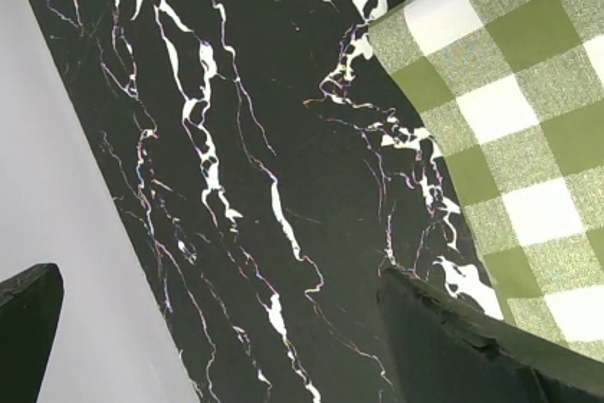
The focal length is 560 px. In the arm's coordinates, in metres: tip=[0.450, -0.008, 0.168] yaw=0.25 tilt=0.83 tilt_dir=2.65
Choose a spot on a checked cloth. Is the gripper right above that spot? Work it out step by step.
Checked cloth: pixel (538, 59)
Spot straight below the gripper: (429, 161)
Gap right in the image ~ 0.041 m
Gap up in the image ~ 0.050 m
Image right, in the arm's axes = (cos(yaw), sin(yaw)) = (cos(0.25), sin(0.25)) = (0.969, 0.247)
Image up, in the arm's axes = (-sin(yaw), cos(yaw)) = (-0.247, 0.969)
Move = gap right * image right + gap up * image up = 0.041 * (0.969, 0.247) + 0.050 * (-0.247, 0.969) = (0.027, 0.059) m
Target = tip + move = (0.450, -0.008) + (0.027, 0.059) = (0.477, 0.051) m
Length of the move = sqrt(0.027**2 + 0.059**2) = 0.065 m
Lined up (within 0.02 m)? 0.065 >= 0.02, so no
